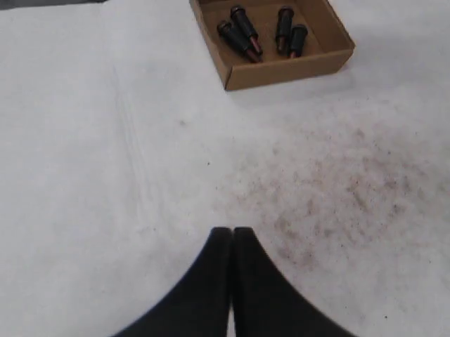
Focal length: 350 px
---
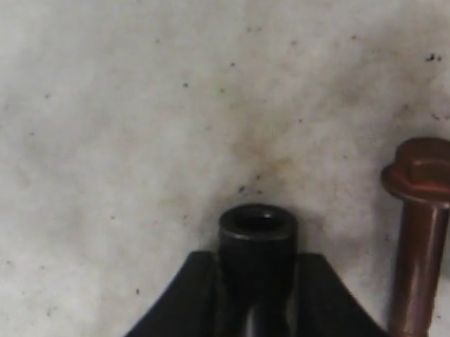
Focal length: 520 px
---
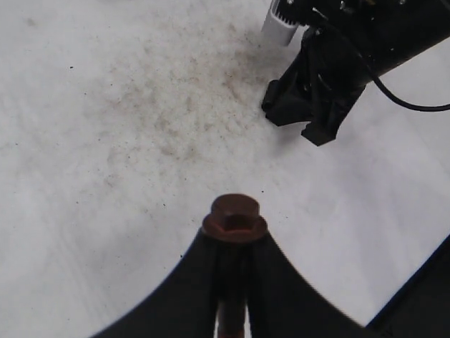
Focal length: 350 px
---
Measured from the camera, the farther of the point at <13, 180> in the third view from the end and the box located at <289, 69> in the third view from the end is the box located at <289, 69> in the third view from the end.
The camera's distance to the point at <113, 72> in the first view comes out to 38.1 centimeters.
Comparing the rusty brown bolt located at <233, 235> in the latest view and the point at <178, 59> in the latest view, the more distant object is the point at <178, 59> in the latest view.
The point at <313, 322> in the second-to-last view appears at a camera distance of 9.1 centimeters.
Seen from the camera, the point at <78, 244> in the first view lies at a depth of 29.3 centimeters.
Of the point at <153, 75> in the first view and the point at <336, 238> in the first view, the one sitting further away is the point at <153, 75> in the first view.
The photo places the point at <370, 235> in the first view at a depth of 34.2 centimeters.
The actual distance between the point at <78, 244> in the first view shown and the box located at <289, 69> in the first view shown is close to 27.7 centimeters.
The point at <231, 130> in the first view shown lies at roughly 37.2 centimeters from the camera.
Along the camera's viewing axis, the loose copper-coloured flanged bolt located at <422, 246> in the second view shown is 11.7 centimeters out.
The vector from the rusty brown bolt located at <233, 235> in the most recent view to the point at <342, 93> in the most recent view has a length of 23.6 centimeters.
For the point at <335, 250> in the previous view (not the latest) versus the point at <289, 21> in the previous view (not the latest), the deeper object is the point at <335, 250> in the previous view (not the latest).
